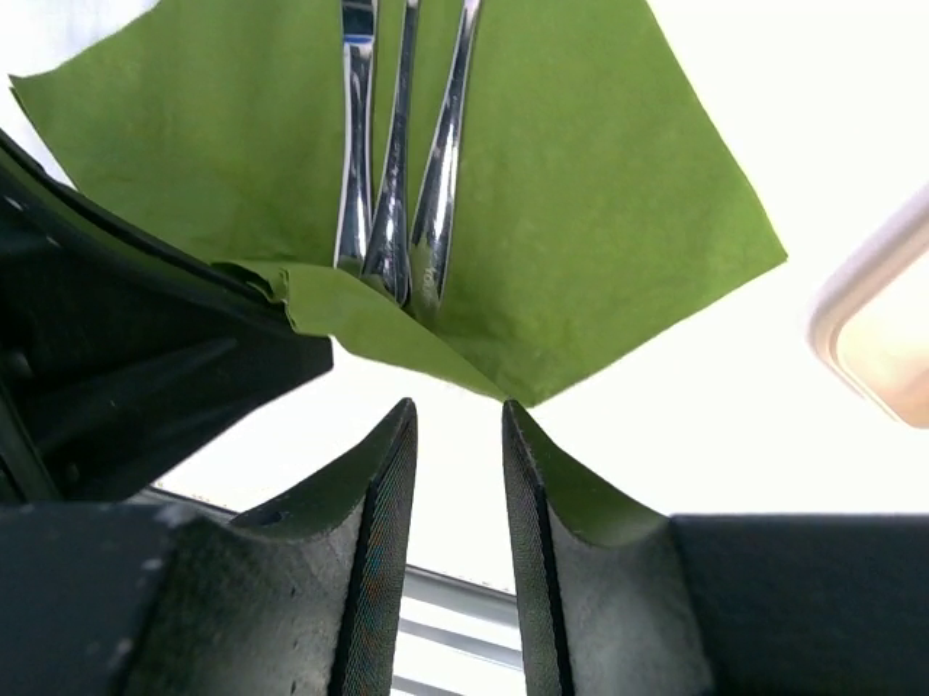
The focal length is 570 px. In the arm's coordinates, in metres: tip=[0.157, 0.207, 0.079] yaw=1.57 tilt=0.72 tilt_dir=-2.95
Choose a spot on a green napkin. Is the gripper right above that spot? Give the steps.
Green napkin: at (607, 216)
Spot straight below the gripper: (481, 375)
Gap right in the picture ≈ 0.040 m
Gap up in the picture ≈ 0.055 m
Picture right, in the arm's axes = (cos(yaw), sin(yaw)) = (cos(1.57), sin(1.57)) = (0.001, 1.000)
Picture up, in the arm's axes = (-sin(yaw), cos(yaw)) = (-1.000, 0.001)
Move = gap right × picture right + gap up × picture up = 0.040 × (0.001, 1.000) + 0.055 × (-1.000, 0.001) = (-0.055, 0.040) m
New position = tip + move = (0.157, 0.207) + (-0.055, 0.040) = (0.102, 0.247) m
Distance to move = √((-0.055)² + 0.040²) = 0.068 m
Lined up (within 0.02 m)? 0.068 ≥ 0.02, so no
